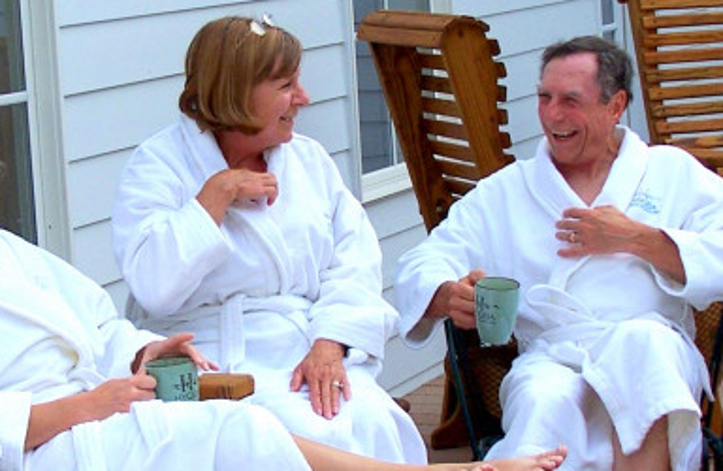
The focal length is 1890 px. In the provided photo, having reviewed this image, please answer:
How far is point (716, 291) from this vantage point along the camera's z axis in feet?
12.6

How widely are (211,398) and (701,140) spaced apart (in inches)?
129

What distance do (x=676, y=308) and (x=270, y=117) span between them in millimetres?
917

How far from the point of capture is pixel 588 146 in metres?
3.95

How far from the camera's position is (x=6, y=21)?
13.7 feet

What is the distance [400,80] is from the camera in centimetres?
518

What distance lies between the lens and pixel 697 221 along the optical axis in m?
3.96

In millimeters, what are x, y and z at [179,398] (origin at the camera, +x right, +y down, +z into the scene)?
(-303, 272, 3144)

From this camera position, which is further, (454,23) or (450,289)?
(454,23)

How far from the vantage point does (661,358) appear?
12.0 feet

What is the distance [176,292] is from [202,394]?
46cm

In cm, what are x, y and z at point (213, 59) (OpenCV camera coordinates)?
(-29, -35, 375)

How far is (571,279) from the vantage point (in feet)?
12.8

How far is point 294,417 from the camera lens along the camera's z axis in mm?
3481

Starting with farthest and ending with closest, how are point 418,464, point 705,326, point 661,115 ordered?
point 661,115
point 705,326
point 418,464

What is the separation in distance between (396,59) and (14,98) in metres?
1.34

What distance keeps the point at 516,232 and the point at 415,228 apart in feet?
8.14

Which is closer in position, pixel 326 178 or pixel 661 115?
pixel 326 178

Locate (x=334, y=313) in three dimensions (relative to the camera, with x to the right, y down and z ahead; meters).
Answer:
(-0.05, 0.15, 3.74)

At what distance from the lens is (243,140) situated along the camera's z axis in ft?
12.5

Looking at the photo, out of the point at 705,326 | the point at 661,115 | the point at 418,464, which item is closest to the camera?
the point at 418,464

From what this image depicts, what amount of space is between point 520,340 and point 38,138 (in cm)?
118
